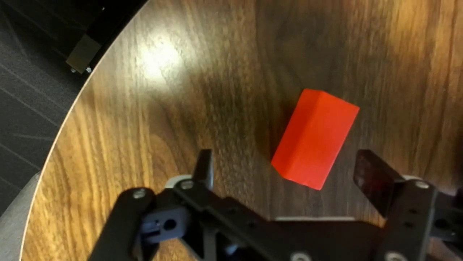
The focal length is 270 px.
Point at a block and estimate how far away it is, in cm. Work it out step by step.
Pixel: (323, 115)
Opposite edges: (294, 181), (332, 96)
Size in the image = sqrt((332 - 294)^2 + (181 - 96)^2) = 93 px
Physical size ≈ 5.9 cm
Distance = focal length * physical size / size in the image = 270 * 5.9 / 93 = 17.1 cm
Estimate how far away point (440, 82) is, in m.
0.20
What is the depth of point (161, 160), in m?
0.19
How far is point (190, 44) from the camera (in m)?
0.18
